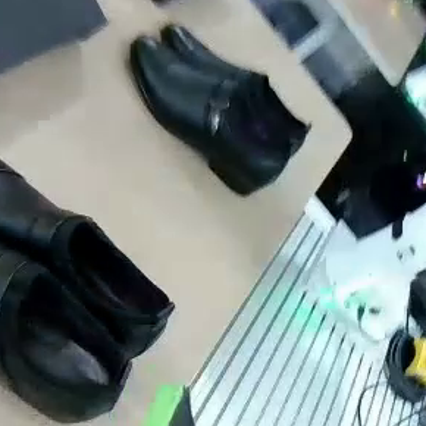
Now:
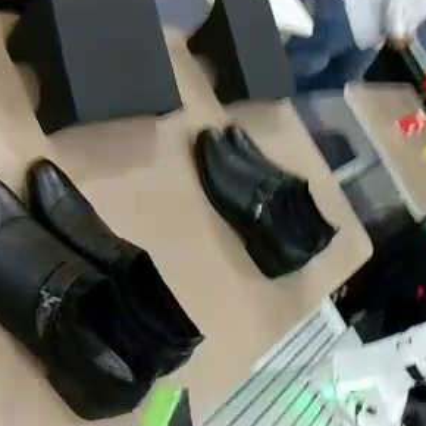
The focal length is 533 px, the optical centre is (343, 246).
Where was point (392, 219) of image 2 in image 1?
[367, 84]
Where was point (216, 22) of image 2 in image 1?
out of view
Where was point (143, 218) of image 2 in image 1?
[83, 164]
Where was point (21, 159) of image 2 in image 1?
out of view
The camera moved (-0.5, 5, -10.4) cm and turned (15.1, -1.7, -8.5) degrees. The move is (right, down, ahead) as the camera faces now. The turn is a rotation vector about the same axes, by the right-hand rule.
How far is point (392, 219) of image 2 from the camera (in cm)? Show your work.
Same point in image 1: (367, 84)
Lens distortion: too large to triangulate
Depth ~ 203.7 cm
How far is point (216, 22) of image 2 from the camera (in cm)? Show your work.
Same point in image 1: out of view, so can't triangulate
Depth ~ 90.5 cm
